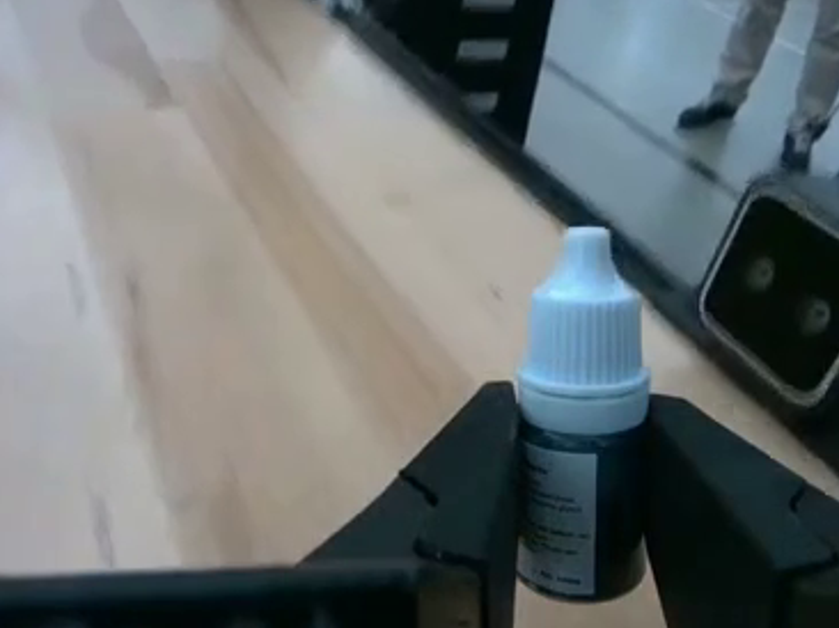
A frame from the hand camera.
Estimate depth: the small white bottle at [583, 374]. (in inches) 3.6
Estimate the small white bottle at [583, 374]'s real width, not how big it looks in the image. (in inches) 0.6
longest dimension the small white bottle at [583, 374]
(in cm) 4.8
